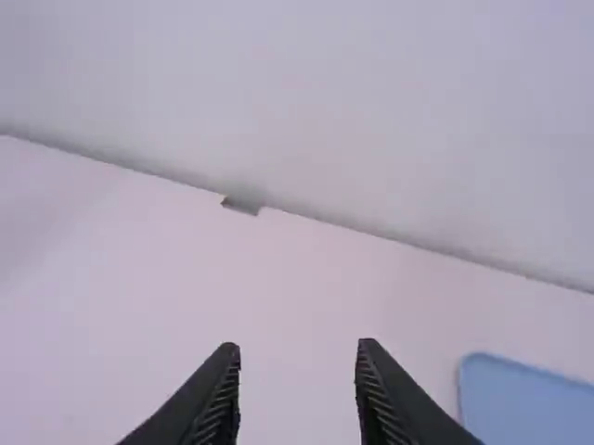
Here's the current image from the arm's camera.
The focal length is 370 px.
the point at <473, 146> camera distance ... 485 millimetres
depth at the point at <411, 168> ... 528 millimetres
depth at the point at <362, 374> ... 89 millimetres
